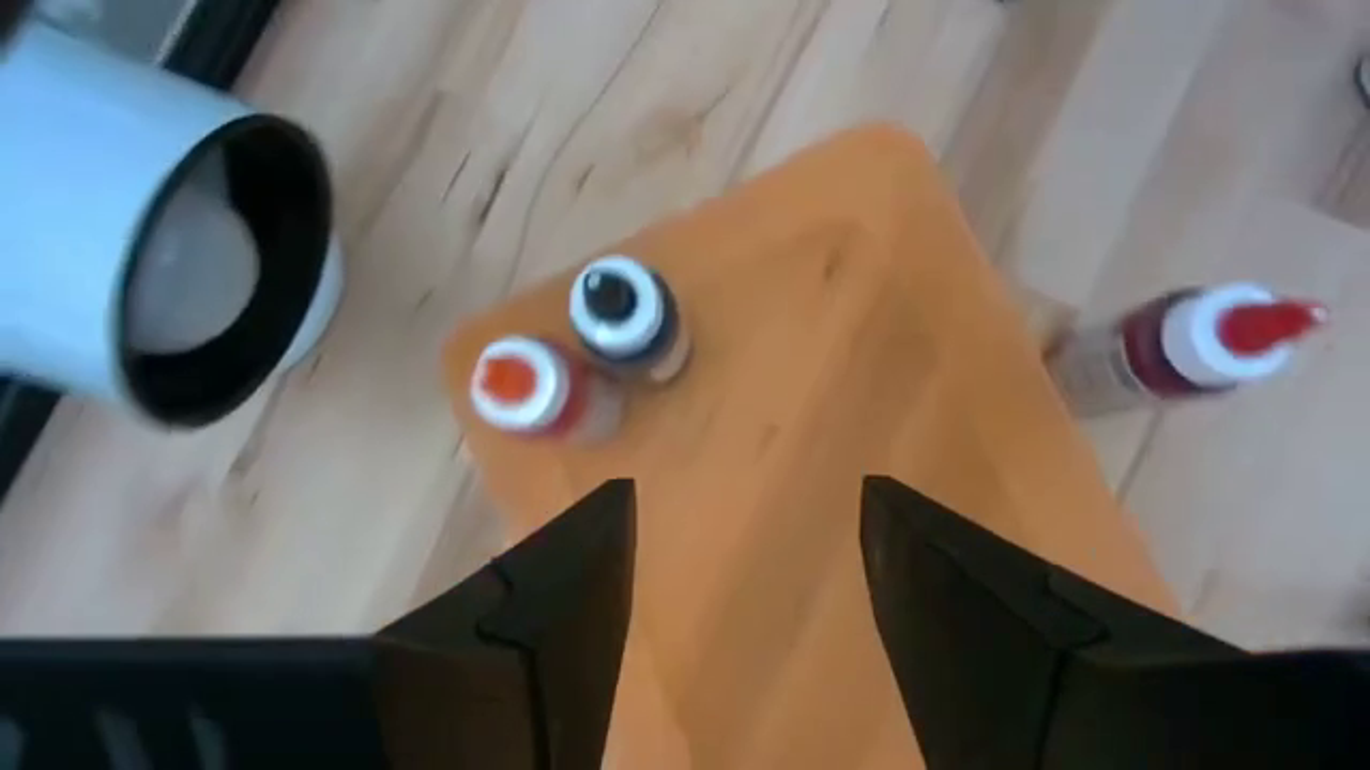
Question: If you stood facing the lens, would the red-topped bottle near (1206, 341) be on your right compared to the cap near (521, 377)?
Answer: no

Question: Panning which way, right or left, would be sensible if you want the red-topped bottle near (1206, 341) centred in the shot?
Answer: right

